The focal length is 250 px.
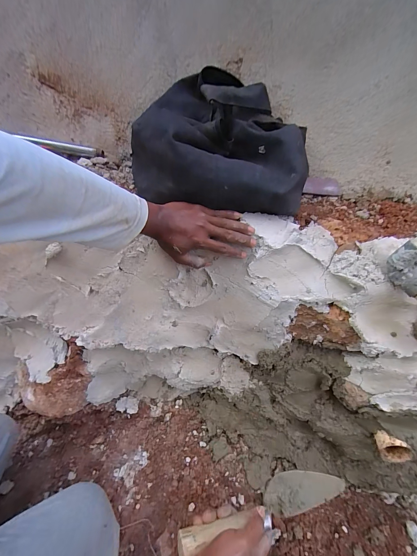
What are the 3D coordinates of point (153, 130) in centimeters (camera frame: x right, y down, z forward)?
(-9.0, -24.0, 41.5)

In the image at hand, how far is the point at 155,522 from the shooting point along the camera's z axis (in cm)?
56.7

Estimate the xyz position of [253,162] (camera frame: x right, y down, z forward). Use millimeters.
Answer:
(77, -198, 436)

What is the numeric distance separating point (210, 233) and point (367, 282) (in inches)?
10.75

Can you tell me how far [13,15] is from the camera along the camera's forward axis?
1.758 feet

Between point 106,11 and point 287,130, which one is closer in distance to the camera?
point 287,130

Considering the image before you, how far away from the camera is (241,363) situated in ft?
2.005

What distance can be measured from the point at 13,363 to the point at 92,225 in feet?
1.759

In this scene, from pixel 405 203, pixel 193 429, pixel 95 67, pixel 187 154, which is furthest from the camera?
pixel 193 429

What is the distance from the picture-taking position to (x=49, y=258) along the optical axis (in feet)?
1.739

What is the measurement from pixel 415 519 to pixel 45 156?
39.60 inches

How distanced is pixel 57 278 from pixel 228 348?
15.73 inches

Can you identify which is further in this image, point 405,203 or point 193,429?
point 193,429

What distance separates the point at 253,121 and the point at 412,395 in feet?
1.992

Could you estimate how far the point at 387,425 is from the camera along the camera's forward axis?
1.737 feet

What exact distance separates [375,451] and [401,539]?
212mm

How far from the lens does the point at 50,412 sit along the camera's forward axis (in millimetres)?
611

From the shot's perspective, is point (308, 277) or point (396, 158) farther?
point (396, 158)

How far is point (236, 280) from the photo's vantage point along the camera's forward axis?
0.492 meters

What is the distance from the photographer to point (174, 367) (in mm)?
621

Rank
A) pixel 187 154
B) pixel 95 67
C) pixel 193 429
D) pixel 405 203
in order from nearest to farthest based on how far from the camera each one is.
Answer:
pixel 187 154 < pixel 405 203 < pixel 95 67 < pixel 193 429

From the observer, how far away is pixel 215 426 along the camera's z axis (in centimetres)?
71.9

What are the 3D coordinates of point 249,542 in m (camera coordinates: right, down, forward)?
(0.051, 0.326, 0.313)
